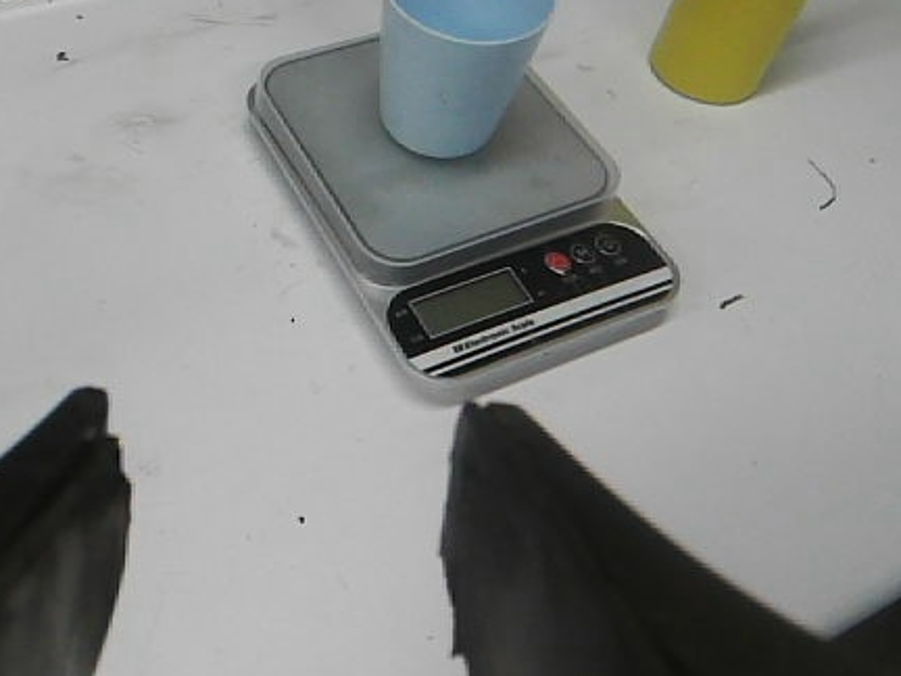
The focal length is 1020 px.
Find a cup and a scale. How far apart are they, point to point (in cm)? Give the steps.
Cup: at (470, 5), depth ≈ 47.6 cm
Scale: at (499, 261), depth ≈ 47.3 cm
Offset in the image plane ≈ 12.0 cm
Depth offset = 47.6 - 47.3 = 0.3 cm
Total distance = √(offset in the image plane² + depth offset²) = √(12.0² + 0.3²) = 12.0 cm
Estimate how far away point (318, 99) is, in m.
0.510
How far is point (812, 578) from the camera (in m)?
0.409
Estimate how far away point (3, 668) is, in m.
0.080
